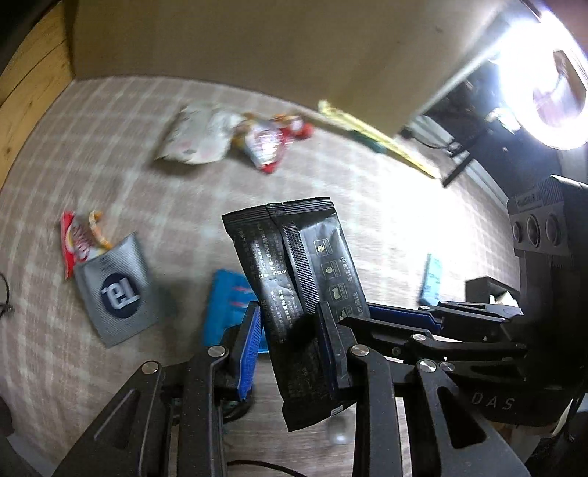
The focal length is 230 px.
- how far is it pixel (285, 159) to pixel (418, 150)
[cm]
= 28.4
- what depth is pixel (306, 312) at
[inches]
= 4.6
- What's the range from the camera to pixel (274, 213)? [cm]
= 12.4
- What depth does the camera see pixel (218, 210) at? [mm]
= 189
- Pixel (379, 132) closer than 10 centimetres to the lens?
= no
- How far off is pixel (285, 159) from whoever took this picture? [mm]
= 230
